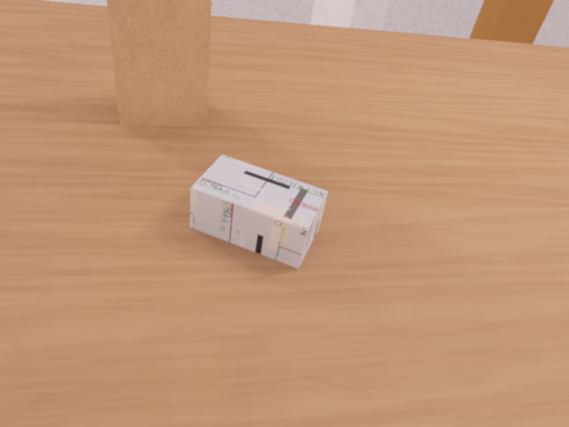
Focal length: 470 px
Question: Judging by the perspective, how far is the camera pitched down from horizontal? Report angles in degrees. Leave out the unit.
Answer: 40

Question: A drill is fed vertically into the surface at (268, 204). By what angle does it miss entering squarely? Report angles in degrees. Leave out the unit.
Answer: 0

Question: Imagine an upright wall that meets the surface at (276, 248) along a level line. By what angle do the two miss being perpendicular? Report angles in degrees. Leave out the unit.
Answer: 90

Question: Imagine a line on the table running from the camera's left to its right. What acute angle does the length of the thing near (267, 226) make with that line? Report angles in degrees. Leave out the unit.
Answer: 21

